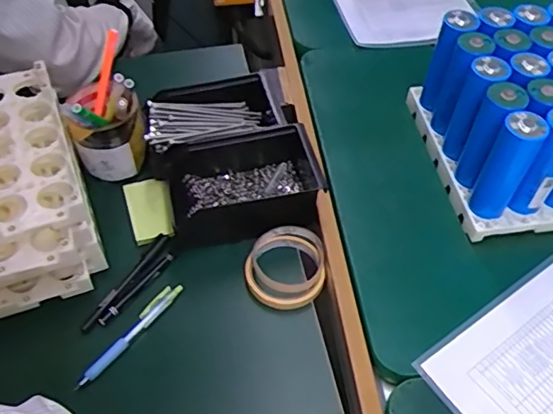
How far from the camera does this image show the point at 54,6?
29.26 inches

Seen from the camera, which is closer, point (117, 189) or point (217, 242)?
point (217, 242)

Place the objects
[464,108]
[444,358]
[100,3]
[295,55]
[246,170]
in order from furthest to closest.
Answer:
[100,3] → [295,55] → [246,170] → [464,108] → [444,358]

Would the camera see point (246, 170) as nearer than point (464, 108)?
No

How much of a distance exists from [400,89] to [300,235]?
0.858 ft

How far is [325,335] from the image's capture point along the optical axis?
0.597 meters

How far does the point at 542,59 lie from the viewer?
22.73 inches

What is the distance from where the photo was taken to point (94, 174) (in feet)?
2.306

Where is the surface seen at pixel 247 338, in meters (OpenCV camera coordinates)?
(-0.039, 0.173, 0.725)

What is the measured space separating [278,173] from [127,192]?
19.5 cm

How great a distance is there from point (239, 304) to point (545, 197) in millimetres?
372

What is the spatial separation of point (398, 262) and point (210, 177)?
9.96 inches

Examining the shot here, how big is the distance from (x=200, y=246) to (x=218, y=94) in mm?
220

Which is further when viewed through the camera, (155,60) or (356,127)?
(155,60)

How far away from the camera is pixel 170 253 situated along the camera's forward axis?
25.33 inches

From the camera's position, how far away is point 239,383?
757mm

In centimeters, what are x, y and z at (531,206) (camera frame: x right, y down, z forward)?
(27.5, 0.0, 59.4)

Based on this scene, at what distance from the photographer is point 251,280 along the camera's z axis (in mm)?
607

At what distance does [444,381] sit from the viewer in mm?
515

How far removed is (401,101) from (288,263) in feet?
0.903

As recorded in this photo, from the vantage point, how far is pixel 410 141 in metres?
0.705

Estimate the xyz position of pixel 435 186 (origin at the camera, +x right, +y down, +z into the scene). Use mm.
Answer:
(191, -24, 662)

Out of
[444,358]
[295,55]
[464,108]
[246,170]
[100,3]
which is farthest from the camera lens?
[100,3]
